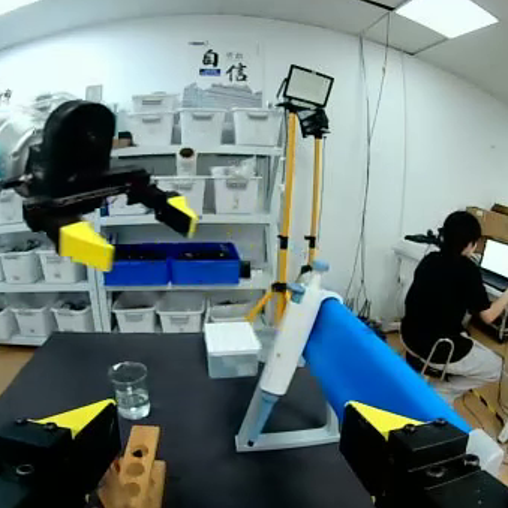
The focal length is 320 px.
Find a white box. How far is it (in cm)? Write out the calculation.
Position in the image: (231, 342)
Edges: (208, 351), (260, 348)
Size in pixels = √((260 - 208)² + (351 - 348)²) = 52 px
Actual size ≈ 10.3 cm
Depth = focal length · actual size / size in pixels = 320 · 10.3 / 52 = 63.4 cm
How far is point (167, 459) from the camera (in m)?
0.416
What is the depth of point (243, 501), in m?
0.348
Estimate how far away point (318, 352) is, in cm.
28.4
